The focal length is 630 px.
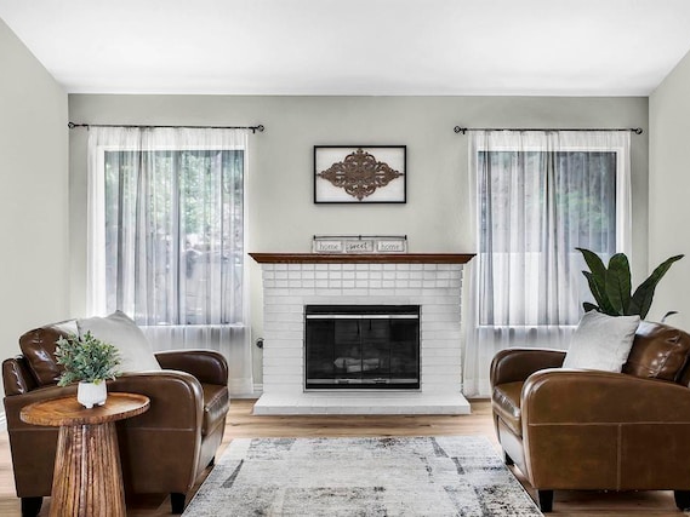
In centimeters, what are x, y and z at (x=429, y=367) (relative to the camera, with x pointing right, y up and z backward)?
(69, -89, -512)

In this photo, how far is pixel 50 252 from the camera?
16.7 feet

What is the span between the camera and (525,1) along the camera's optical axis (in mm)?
4108

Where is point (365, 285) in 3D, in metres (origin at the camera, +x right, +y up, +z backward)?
(0.17, -0.22, -5.17)

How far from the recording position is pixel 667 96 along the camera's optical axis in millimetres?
5078

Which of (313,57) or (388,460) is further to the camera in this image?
(313,57)

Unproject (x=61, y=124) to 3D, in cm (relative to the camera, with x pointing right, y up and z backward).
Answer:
(-235, 111, -528)

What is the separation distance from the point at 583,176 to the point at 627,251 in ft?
2.44

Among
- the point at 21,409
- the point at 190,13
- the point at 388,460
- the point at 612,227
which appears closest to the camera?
the point at 21,409

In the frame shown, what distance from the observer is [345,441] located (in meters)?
3.98

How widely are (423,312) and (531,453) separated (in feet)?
7.78

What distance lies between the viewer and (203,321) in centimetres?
538

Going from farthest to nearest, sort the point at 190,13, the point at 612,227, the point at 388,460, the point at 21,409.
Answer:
the point at 612,227
the point at 190,13
the point at 388,460
the point at 21,409

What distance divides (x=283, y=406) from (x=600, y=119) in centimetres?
361

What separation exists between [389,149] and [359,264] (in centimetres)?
106

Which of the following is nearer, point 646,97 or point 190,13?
point 190,13

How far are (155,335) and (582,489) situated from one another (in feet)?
12.0

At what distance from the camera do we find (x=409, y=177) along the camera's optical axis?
5428 millimetres

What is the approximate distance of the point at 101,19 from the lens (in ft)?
14.4

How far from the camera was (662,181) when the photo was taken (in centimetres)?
516

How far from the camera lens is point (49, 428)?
9.24 ft

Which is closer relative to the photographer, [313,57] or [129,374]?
[129,374]

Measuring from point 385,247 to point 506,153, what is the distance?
4.34ft
